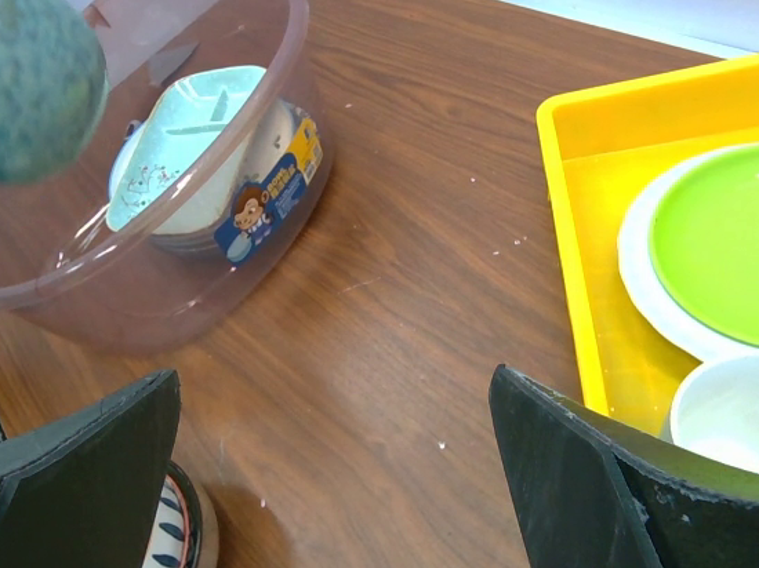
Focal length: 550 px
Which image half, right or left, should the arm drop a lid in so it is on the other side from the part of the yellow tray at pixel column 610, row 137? left
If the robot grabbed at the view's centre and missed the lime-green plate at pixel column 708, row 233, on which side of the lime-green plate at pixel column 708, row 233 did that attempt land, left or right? left
